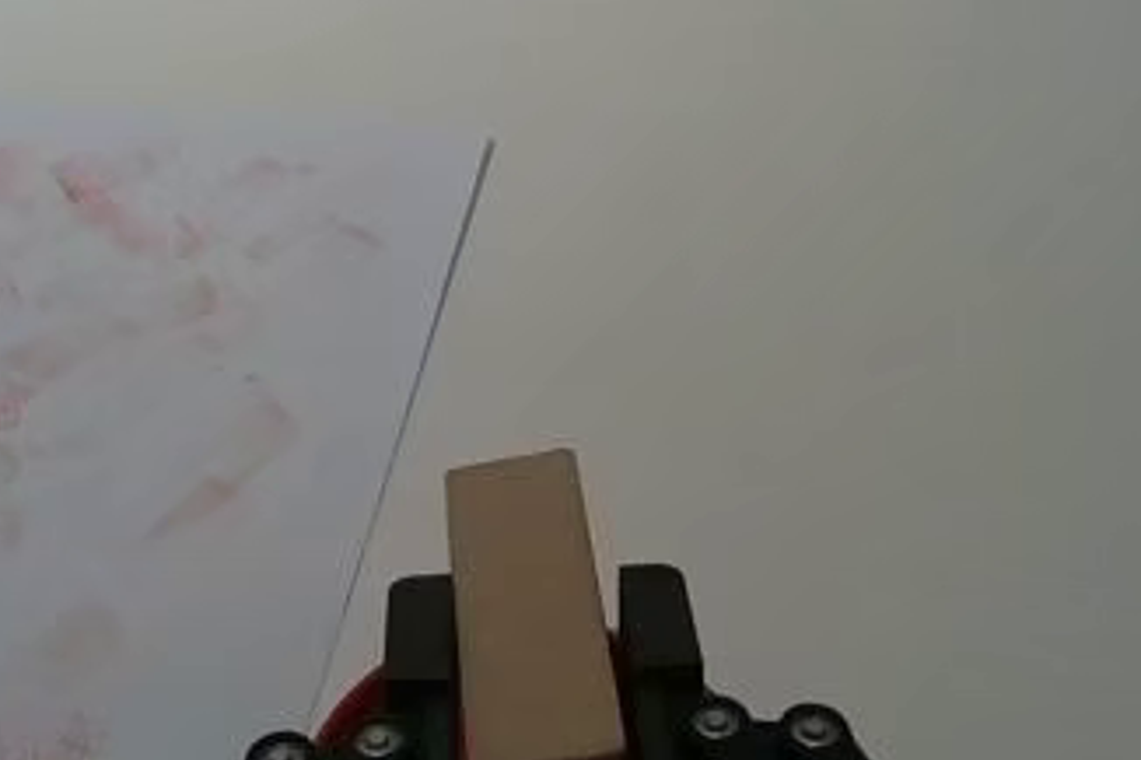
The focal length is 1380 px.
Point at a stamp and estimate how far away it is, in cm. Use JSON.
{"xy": [537, 593], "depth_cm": 16.1}
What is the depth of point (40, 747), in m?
0.21
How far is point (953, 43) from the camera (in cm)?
36.2
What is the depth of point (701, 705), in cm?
14.9
